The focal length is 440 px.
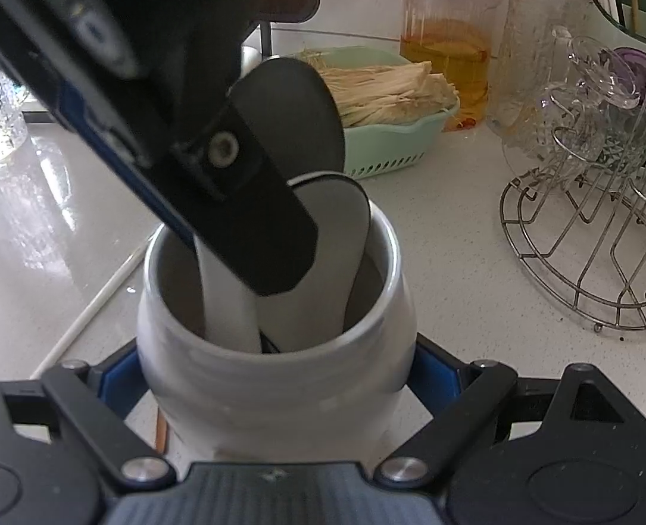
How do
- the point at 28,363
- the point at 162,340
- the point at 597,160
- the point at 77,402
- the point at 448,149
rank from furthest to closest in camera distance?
the point at 448,149 → the point at 597,160 → the point at 28,363 → the point at 162,340 → the point at 77,402

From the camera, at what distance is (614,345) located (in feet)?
0.766

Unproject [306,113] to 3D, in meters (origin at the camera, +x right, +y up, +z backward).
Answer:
(-0.003, 0.034, -0.097)

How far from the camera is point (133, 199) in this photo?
0.309 m

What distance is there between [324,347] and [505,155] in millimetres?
341

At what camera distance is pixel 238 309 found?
0.091 metres

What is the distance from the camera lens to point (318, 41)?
0.452 m

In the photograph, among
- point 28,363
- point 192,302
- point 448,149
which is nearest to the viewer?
point 192,302

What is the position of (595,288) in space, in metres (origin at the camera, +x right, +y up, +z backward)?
(0.190, -0.021, -0.262)

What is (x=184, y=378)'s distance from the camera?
0.296 ft

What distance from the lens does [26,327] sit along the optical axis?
226 millimetres

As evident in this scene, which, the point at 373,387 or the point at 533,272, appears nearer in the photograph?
the point at 373,387

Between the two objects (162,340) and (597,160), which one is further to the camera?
(597,160)

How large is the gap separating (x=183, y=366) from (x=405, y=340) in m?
0.053

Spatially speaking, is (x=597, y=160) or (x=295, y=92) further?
(x=597, y=160)

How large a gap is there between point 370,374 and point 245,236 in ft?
0.149

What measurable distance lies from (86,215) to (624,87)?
0.390 metres

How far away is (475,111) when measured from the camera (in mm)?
386

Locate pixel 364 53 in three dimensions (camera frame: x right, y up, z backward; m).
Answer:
(0.041, 0.186, -0.361)

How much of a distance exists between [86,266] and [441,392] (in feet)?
0.804

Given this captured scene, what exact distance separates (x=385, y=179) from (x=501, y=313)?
138 mm

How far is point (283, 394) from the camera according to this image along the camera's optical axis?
88 millimetres

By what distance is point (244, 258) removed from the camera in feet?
0.241
